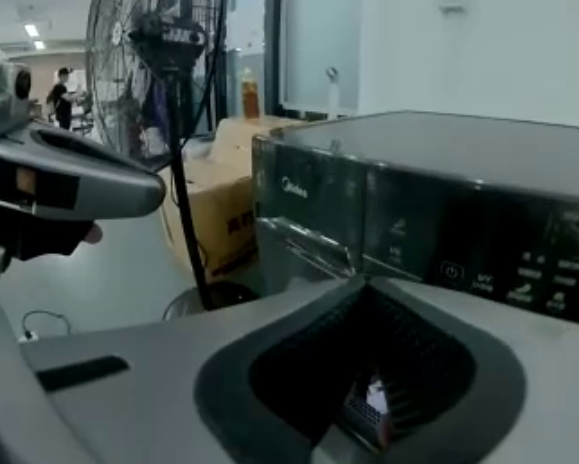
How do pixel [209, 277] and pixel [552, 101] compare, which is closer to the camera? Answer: pixel [552, 101]
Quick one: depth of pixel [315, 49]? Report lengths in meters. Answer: about 1.45 m
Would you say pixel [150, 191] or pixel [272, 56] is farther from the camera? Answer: pixel [272, 56]
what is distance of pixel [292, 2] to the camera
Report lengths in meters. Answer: about 1.43 m
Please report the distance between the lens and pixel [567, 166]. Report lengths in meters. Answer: about 0.16 m
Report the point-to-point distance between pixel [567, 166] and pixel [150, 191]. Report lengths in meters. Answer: about 0.34 m
